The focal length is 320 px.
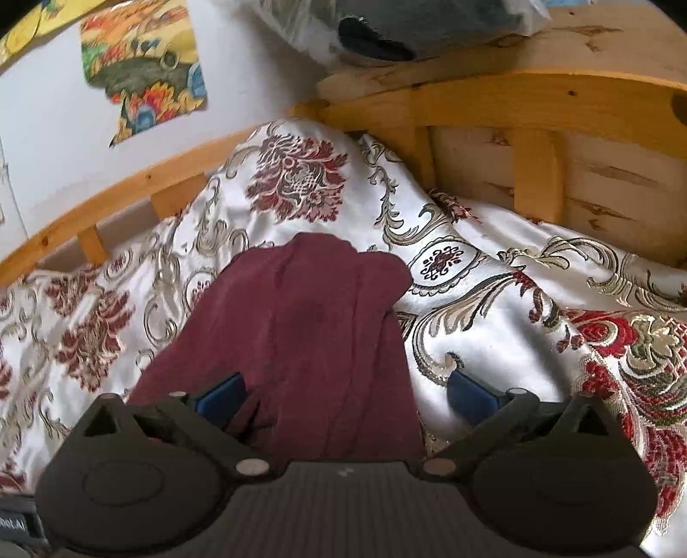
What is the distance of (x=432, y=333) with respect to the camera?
0.168 m

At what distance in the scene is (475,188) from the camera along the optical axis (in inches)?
13.28

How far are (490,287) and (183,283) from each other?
14.09 inches

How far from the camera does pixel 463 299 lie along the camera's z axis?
0.579ft

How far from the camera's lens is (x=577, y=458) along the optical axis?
0.164 feet

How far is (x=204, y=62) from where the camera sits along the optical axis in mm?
490

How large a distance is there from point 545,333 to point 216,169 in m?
0.617

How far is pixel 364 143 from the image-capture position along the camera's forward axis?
0.447m

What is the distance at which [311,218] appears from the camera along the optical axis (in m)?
0.379

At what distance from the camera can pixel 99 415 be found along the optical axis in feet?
0.212

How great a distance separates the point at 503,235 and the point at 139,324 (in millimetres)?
422

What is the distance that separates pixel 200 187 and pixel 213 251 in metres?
0.252

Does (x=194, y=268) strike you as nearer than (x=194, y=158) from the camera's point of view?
Yes

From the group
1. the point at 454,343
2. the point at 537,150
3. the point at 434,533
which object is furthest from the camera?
the point at 537,150

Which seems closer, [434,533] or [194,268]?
[434,533]

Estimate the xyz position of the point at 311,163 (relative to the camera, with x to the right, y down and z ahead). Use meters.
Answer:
(-0.052, -0.190, 0.416)

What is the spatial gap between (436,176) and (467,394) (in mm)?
347

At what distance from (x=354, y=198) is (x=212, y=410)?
34.9cm

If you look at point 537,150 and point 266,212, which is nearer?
point 537,150

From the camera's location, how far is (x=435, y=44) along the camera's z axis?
202 mm

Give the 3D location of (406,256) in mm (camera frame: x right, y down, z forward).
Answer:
(52, -38, 281)

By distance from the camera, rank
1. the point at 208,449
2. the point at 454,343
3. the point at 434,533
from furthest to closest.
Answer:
the point at 454,343
the point at 208,449
the point at 434,533

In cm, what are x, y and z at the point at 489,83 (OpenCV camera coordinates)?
(12.9, -19.7, 22.2)
